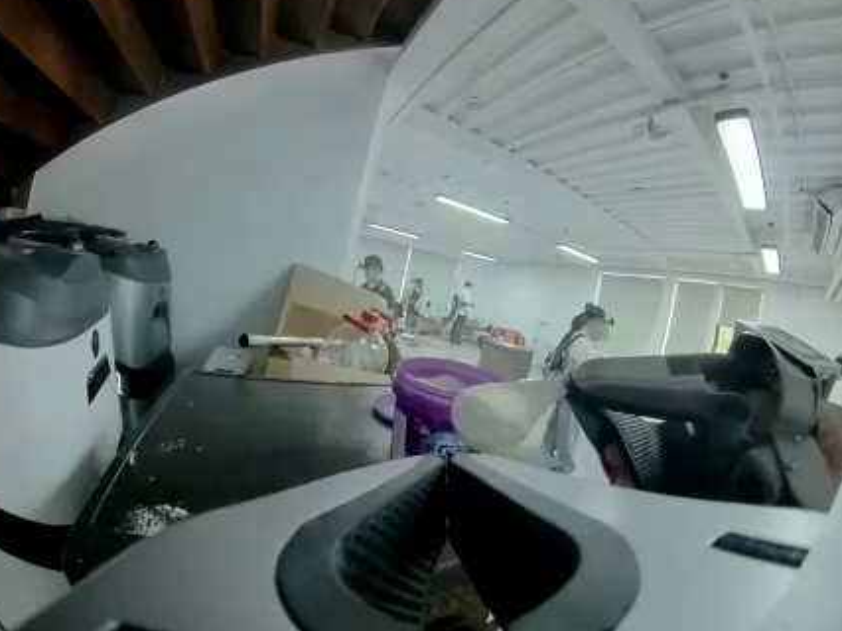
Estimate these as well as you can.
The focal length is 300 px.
I'd like to know the width of the scoop. -> 37 millimetres
Which lies at the greater depth: the purple tub or the scoop? -> the purple tub
Need to know how long the scoop is before moving on. -> 56 millimetres
